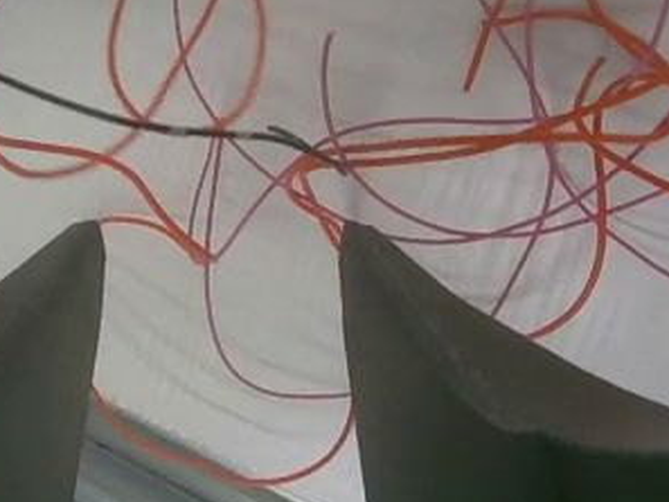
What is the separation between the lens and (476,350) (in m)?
0.094

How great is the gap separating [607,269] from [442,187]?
49 millimetres

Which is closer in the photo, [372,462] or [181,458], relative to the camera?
[372,462]

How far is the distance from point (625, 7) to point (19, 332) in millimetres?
184

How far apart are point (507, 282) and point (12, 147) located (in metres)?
0.171

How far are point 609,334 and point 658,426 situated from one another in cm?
19.1

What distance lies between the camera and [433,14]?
0.239 metres

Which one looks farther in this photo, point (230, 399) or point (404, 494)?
point (230, 399)

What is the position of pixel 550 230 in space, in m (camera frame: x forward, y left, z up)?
(0.251, -0.059, 0.007)

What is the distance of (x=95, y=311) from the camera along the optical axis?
143 millimetres

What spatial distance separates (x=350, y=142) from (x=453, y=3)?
0.050 meters

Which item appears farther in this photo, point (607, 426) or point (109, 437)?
point (109, 437)

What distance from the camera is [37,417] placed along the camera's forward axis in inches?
3.88

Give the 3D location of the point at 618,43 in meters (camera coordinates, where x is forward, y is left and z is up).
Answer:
(0.228, -0.072, 0.053)

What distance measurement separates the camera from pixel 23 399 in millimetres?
92

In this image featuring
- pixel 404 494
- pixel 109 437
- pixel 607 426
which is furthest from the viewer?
pixel 109 437

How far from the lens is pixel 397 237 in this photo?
0.872ft

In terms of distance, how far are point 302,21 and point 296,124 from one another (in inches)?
1.23

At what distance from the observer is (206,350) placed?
30.0cm

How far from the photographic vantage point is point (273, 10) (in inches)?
9.93

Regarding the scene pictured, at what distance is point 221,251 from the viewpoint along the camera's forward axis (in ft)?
0.936

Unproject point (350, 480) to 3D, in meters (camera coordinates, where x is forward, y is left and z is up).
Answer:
(0.300, -0.005, -0.074)

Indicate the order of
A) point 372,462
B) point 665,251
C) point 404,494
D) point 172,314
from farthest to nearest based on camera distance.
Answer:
point 172,314 > point 665,251 > point 372,462 > point 404,494
